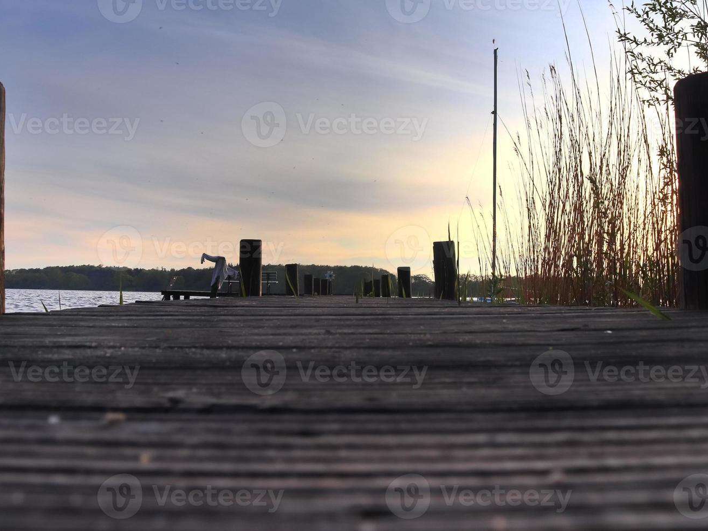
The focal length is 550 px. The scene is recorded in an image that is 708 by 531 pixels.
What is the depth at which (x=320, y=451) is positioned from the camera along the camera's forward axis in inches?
22.5

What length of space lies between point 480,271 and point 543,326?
286cm

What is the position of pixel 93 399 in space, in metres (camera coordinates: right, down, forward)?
(-0.37, 0.19, 0.76)

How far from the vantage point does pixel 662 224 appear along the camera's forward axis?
105 inches

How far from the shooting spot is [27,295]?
33.1 meters

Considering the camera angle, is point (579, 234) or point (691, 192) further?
point (579, 234)

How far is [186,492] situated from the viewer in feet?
1.61

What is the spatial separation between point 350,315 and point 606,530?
1.69 metres

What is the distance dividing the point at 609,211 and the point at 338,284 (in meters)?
26.3

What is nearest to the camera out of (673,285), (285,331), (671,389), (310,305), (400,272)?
(671,389)

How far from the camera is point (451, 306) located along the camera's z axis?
2.79 meters

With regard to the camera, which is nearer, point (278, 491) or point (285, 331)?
point (278, 491)

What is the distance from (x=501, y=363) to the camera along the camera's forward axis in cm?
103

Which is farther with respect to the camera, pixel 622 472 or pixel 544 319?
pixel 544 319

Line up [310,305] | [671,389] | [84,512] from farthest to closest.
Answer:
1. [310,305]
2. [671,389]
3. [84,512]

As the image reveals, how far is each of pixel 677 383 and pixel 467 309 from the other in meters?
1.59

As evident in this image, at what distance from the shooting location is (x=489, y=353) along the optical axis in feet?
3.71

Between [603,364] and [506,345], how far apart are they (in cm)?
24

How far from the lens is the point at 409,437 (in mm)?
619

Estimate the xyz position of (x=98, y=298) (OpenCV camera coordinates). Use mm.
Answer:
(-11742, 1511, 24946)

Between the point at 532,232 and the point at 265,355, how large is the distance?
293 cm

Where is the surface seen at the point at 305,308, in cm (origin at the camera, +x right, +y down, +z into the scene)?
(-24, 21, 270)

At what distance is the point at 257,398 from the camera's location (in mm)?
766
